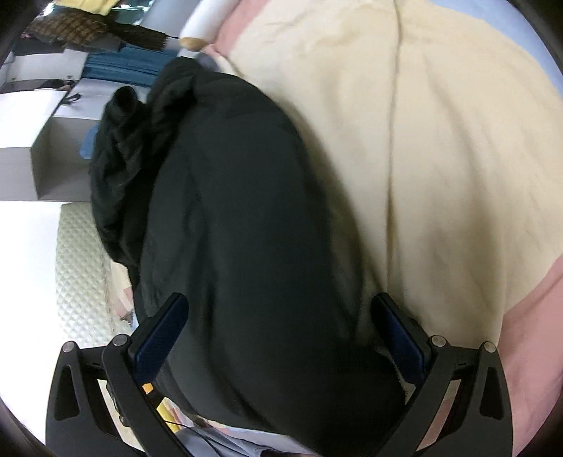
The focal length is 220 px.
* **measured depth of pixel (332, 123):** 11.2 centimetres
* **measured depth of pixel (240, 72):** 17.8 centimetres
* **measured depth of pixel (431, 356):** 5.6 centimetres
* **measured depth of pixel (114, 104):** 20.3 centimetres
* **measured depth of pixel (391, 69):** 8.2 centimetres
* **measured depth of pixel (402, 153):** 8.4 centimetres
